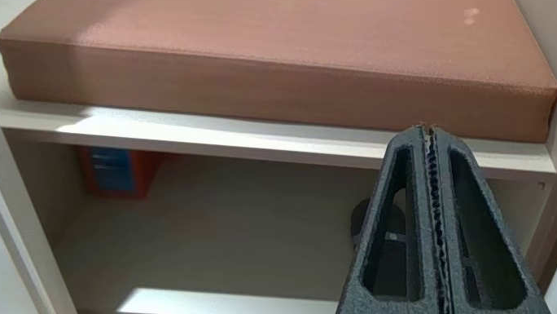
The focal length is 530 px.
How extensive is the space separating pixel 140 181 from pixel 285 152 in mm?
494

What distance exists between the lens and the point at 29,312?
734mm

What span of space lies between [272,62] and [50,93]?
0.279 metres

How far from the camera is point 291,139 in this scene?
648mm

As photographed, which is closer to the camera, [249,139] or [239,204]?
[249,139]

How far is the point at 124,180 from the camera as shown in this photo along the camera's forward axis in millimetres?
1041

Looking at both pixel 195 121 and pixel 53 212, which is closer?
pixel 195 121

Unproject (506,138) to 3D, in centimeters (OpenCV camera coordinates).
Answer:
(28.8, -2.4, 63.0)

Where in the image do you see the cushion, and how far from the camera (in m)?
(275, 32), 0.670 m

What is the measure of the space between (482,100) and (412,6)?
0.695 feet

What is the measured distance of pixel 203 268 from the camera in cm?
93.1

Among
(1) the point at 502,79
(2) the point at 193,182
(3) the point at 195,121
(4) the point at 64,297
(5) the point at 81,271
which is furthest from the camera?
(2) the point at 193,182

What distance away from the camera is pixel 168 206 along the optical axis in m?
1.042

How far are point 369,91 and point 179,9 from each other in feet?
0.901

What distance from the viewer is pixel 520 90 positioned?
0.591m

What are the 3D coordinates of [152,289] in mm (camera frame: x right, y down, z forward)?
(-204, 219, 904)

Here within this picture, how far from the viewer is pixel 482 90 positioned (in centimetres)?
59.8

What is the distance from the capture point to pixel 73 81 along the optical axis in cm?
68.4
